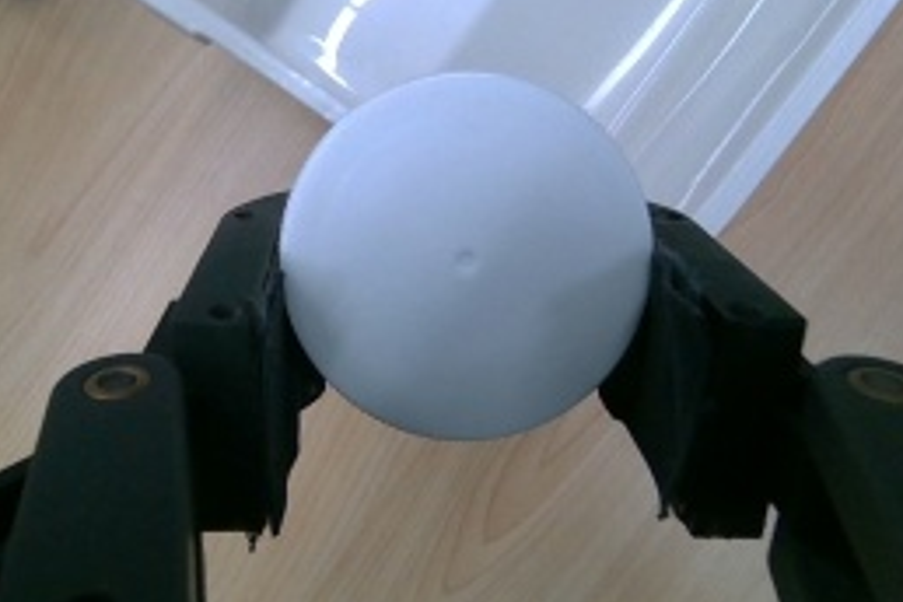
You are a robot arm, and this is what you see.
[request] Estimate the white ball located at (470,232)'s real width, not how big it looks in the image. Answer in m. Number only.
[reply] 0.044
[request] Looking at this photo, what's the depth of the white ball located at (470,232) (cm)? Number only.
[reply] 8.8
